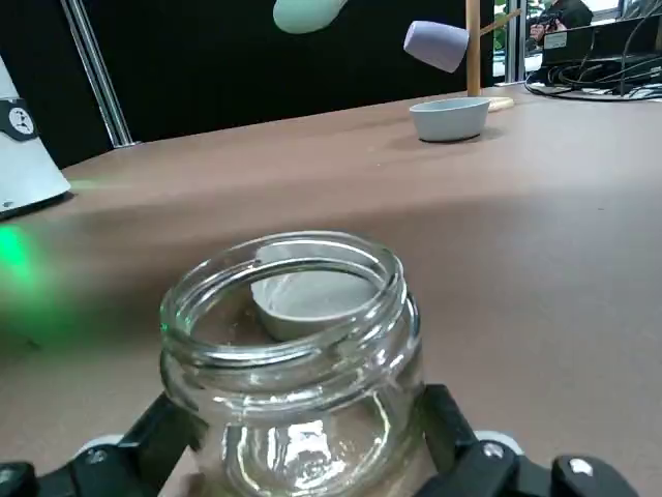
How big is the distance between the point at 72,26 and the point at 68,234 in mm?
884

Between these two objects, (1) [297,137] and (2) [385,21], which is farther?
(2) [385,21]

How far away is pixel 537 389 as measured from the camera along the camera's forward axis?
15.8cm

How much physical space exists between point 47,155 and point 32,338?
0.475 meters

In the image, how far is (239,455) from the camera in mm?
114

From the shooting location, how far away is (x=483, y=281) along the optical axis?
0.773 feet

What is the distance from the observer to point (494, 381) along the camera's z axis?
0.165 m

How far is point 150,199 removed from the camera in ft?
1.803

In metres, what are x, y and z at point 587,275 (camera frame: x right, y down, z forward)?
(0.143, 0.014, 0.223)

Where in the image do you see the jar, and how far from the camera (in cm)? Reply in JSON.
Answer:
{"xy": [310, 440], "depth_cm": 11.3}

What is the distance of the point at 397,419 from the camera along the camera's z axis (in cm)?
12.7

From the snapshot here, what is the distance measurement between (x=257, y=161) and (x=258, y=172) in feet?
0.283

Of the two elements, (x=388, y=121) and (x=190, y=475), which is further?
(x=388, y=121)

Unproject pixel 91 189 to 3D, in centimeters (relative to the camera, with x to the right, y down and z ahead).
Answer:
(-40.9, -10.2, 67.6)

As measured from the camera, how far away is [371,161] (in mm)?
552

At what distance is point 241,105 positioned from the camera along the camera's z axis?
1142mm

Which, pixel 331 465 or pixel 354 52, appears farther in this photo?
pixel 354 52

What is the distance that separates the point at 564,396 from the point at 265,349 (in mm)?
120
